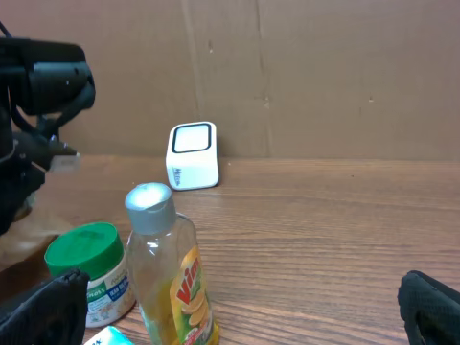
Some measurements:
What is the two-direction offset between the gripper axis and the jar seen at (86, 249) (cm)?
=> 15.5 cm to the left, then 11.6 cm down.
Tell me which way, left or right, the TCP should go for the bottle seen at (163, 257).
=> Left.
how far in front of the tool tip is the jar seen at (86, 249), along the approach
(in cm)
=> About 16.0 cm.
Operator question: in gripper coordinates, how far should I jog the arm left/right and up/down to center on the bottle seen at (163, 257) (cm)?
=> 6.0 cm to the left, then 7.0 cm down.
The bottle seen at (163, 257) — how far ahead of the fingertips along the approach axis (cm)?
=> About 9.6 cm.
